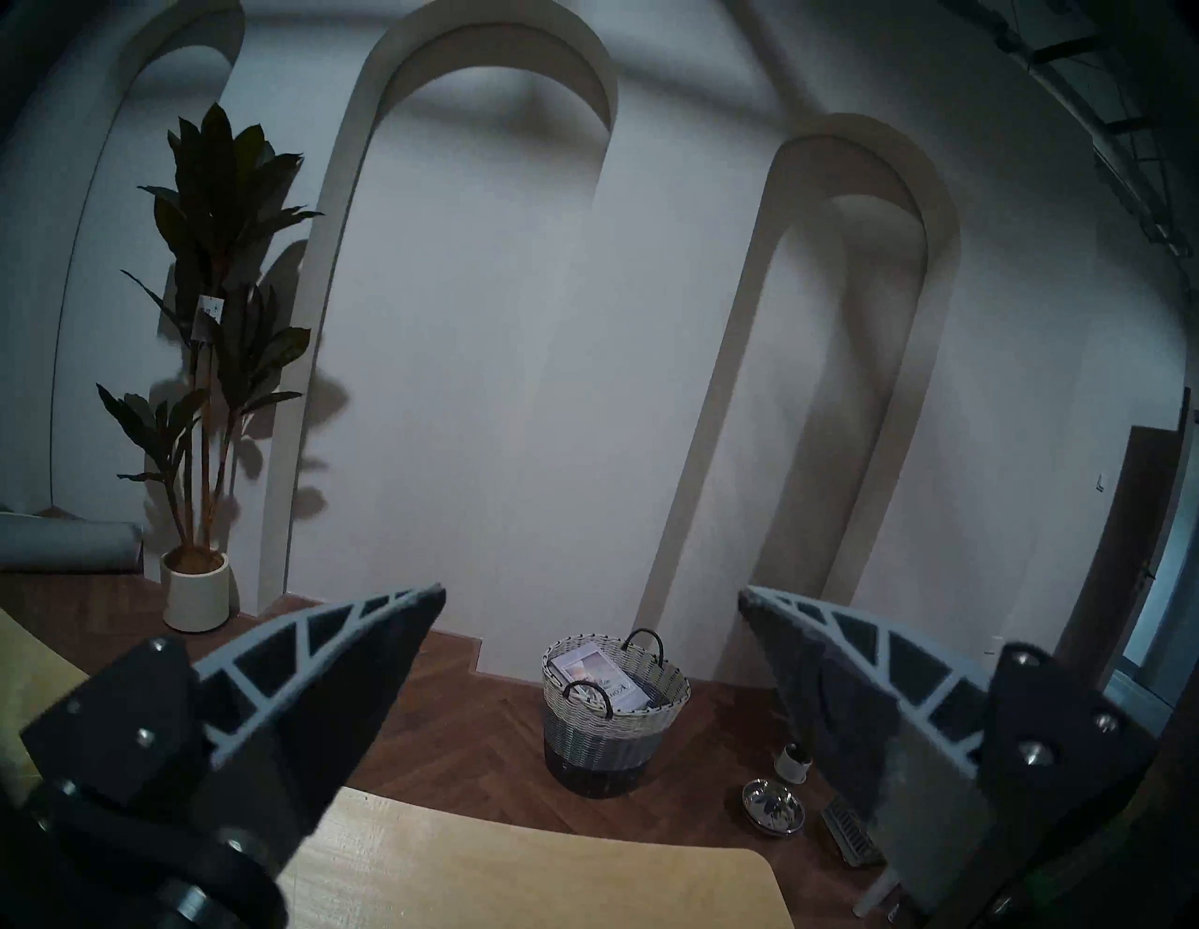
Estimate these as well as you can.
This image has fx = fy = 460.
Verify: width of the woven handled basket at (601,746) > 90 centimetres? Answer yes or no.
No
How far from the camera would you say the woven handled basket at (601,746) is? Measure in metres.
1.085 metres
